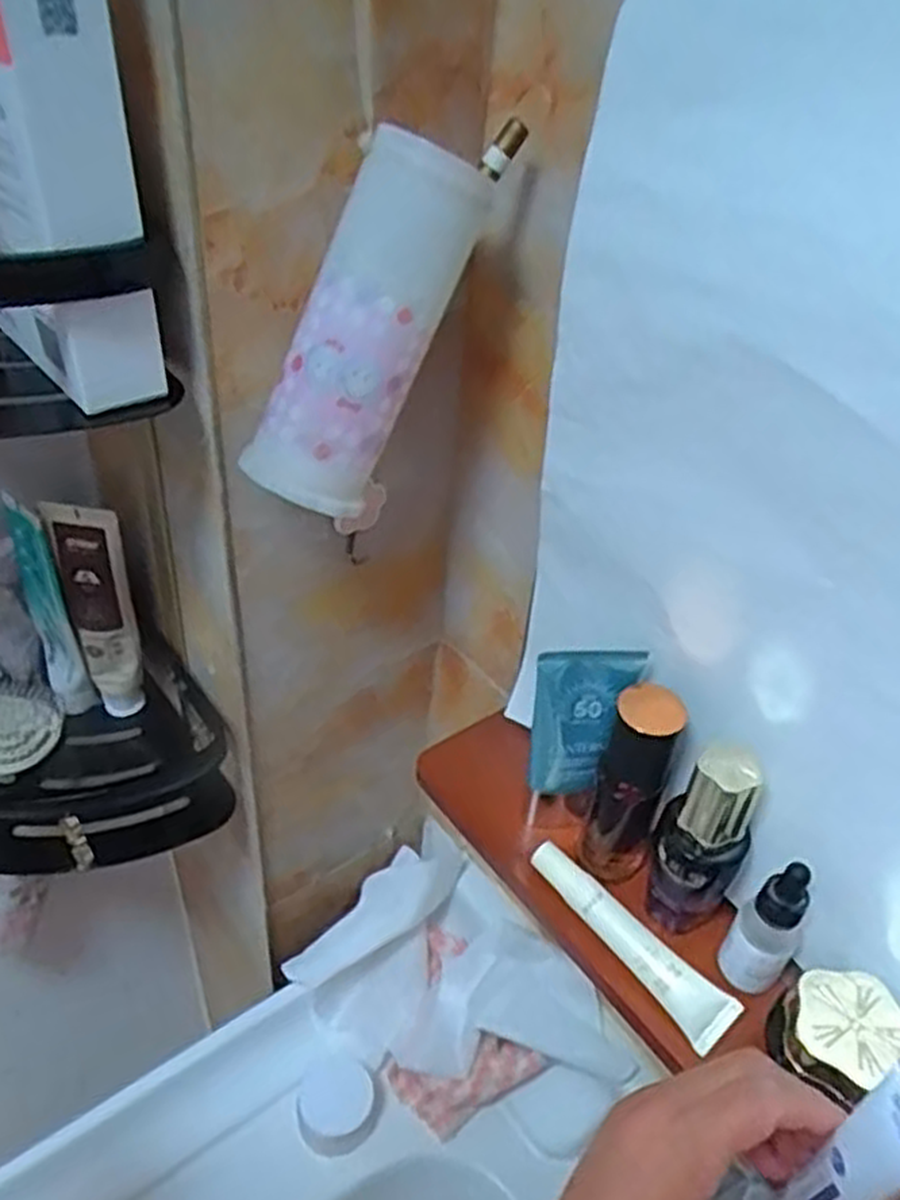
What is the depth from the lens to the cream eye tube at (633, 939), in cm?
43.4
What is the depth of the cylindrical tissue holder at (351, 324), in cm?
39.3
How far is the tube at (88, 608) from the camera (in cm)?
58.5
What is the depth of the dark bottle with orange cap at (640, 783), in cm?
43.9
